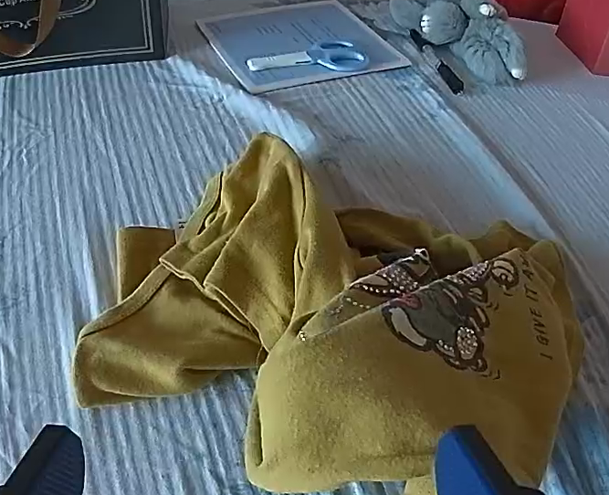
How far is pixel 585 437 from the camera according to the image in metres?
0.323

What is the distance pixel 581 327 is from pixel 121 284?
1.090ft

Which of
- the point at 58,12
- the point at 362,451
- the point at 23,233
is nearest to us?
the point at 362,451

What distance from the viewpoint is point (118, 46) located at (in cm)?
53.4

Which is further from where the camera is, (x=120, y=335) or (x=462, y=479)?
(x=120, y=335)

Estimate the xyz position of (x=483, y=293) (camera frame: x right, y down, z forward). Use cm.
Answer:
(10.2, 2.5, 31.0)

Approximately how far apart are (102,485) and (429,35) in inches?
21.71

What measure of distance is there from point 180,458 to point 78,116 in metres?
0.338

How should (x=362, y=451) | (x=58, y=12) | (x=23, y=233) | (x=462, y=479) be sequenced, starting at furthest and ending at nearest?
(x=58, y=12) → (x=23, y=233) → (x=362, y=451) → (x=462, y=479)

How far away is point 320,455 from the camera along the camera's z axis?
201mm

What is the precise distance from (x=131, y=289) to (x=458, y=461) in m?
0.291

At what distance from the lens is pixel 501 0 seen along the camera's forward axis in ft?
2.672

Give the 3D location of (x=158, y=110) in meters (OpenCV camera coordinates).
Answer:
(-0.132, -0.127, 0.497)

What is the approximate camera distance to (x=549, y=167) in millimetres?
502

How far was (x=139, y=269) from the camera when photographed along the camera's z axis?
1.207 ft

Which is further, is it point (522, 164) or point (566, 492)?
point (522, 164)

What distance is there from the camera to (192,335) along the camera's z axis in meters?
0.333

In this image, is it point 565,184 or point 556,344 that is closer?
point 556,344

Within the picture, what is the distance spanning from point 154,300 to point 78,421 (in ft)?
0.299

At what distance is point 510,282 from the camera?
0.320m

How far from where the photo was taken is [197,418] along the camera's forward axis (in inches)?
12.38

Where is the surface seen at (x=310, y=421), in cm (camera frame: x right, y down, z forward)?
(0.3, 6.6, 20.9)

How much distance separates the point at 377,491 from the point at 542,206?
29.4 cm
